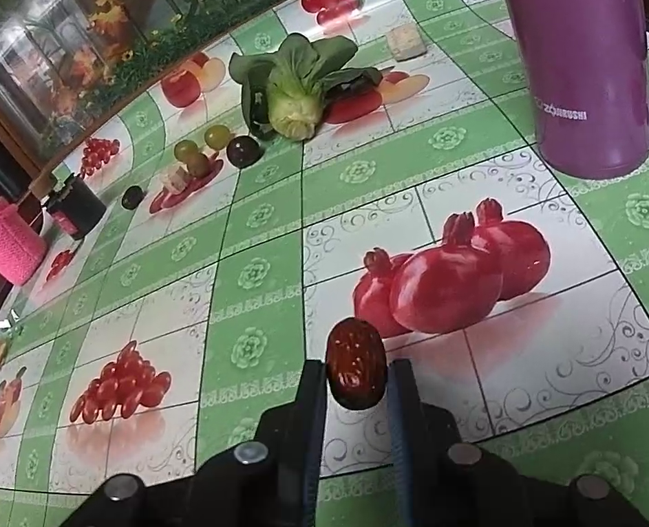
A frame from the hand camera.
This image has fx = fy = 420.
Operator: Say the depth of the surface at (324,145).
[A] 210 millimetres
[B] 298 millimetres
Robot: B
Operator: Say the depth of the surface at (559,432).
[A] 74 millimetres
[B] 171 millimetres
[C] 112 millimetres
Robot: C
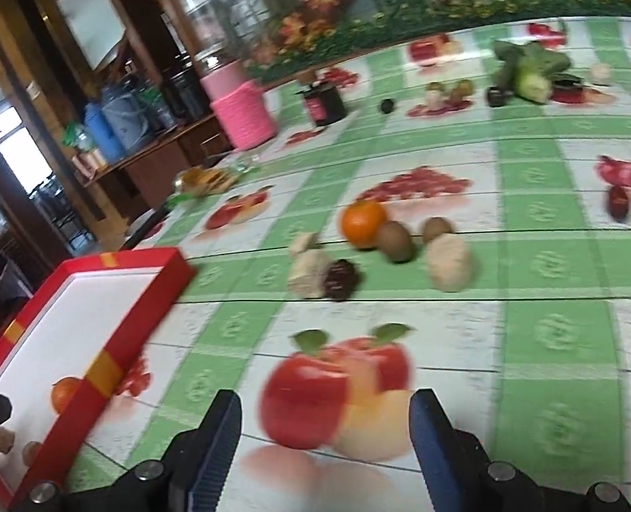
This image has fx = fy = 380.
Operator: Say the depth of the surface at (572,92).
[A] 360 millimetres
[B] 703 millimetres
[C] 184 millimetres
Robot: A
Operator: Say the depth of the surface at (13,203).
[A] 2798 millimetres
[B] 1595 millimetres
[C] 909 millimetres
Robot: A
